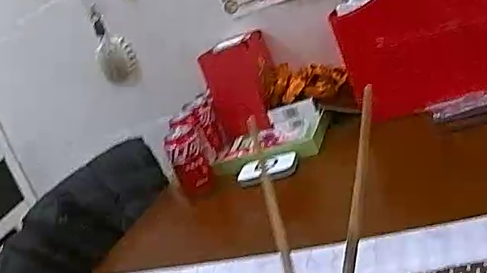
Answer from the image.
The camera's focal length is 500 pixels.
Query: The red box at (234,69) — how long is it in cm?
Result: 16.5 centimetres
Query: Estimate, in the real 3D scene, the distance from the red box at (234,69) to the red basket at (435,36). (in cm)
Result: 39.2 centimetres
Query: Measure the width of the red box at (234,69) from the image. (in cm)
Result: 11.6 centimetres
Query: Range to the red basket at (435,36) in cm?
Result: 79.1 centimetres
